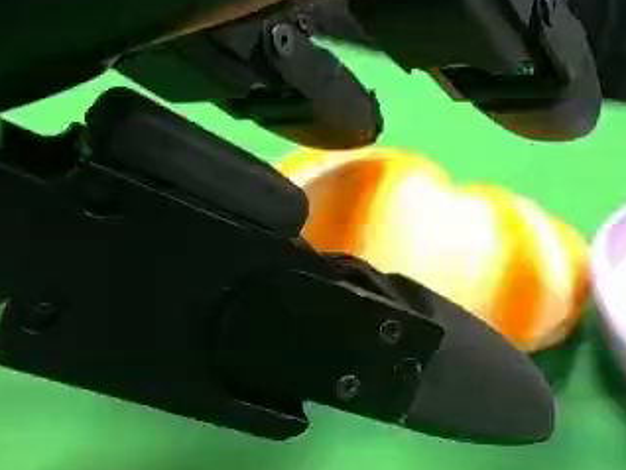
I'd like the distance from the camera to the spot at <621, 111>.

0.472 m

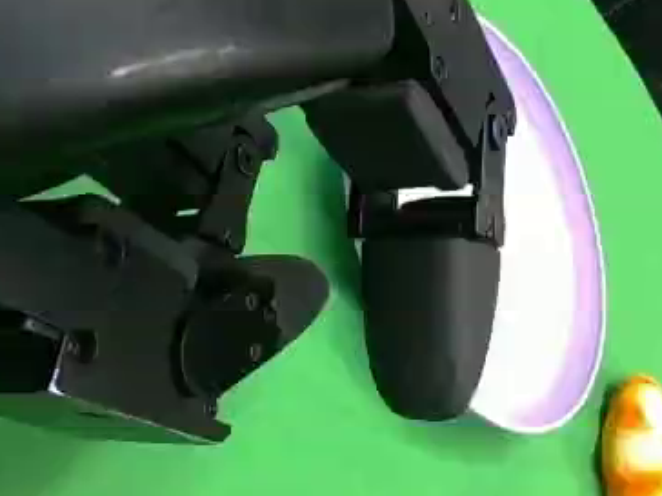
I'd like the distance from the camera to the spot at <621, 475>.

0.357 m

